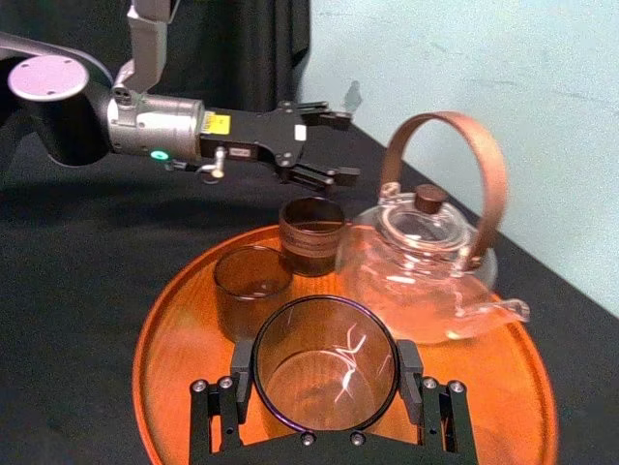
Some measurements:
Q: Between the point at (x=297, y=77) and the point at (x=460, y=116), which is at greater depth?
A: point at (x=297, y=77)
Q: Between the point at (x=111, y=414) and the point at (x=539, y=288), which is at greater depth?
A: point at (x=539, y=288)
Q: Between the point at (x=191, y=40) and the point at (x=458, y=372), which is at greater depth?
A: point at (x=191, y=40)
